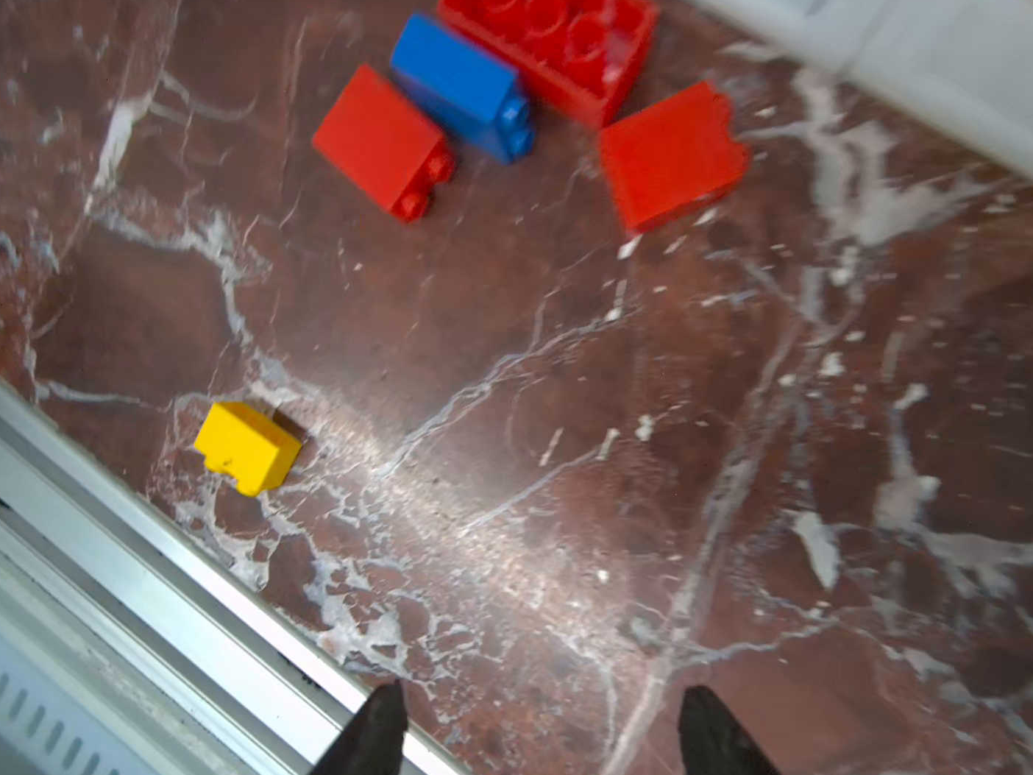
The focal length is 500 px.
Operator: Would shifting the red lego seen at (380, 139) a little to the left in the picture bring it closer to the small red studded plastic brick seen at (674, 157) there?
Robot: no
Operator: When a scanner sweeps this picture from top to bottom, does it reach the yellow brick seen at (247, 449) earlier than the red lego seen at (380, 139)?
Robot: no
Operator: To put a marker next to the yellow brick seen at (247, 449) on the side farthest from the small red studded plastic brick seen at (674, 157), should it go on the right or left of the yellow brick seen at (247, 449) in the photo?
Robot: left
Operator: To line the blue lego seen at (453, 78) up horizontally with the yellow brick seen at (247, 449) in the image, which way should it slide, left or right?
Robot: left
